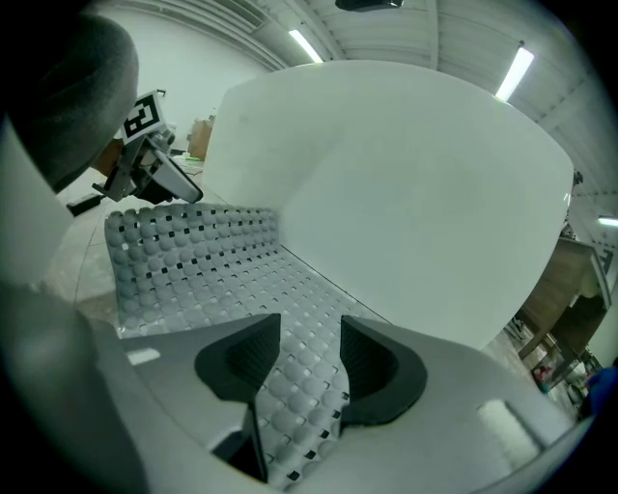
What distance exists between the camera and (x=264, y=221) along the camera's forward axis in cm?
36.7

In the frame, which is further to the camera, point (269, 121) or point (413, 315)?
point (269, 121)

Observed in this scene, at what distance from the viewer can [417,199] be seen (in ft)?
0.763

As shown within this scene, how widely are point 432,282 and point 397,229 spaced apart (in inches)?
5.10

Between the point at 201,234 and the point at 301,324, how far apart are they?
0.231m

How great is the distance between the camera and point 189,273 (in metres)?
0.202

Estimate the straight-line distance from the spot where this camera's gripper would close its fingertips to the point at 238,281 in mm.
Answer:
181

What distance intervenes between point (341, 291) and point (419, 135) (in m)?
0.372

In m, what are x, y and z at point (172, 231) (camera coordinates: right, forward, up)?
(-0.221, 0.187, 0.025)

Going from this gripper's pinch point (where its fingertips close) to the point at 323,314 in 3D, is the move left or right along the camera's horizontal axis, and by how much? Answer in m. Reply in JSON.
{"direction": "right", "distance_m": 0.031}

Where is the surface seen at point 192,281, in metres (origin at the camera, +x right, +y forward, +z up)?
(-0.188, 0.198, -0.055)

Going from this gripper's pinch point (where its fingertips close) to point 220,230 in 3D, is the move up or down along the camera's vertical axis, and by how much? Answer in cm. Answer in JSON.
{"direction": "up", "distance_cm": 8.5}

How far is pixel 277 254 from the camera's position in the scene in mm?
372

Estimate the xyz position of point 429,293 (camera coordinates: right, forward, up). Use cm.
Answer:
(24.3, 24.7, -9.6)

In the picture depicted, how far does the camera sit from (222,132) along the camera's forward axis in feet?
1.716

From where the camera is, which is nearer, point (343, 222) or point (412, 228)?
point (412, 228)

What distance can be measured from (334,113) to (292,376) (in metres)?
0.487

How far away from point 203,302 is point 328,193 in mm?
315

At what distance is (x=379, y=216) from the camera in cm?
27.6

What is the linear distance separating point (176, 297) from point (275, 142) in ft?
1.443

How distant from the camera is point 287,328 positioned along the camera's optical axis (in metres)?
0.201

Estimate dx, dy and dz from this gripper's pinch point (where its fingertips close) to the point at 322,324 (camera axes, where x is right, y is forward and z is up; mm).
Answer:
(27, 126, -79)

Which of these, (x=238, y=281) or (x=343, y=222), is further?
(x=343, y=222)

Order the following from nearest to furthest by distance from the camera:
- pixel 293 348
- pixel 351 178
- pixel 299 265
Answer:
pixel 293 348
pixel 351 178
pixel 299 265

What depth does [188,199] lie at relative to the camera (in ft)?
0.620

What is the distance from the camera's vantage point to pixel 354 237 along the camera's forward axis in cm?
31.1

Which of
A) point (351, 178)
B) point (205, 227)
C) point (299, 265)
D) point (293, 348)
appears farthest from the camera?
point (299, 265)
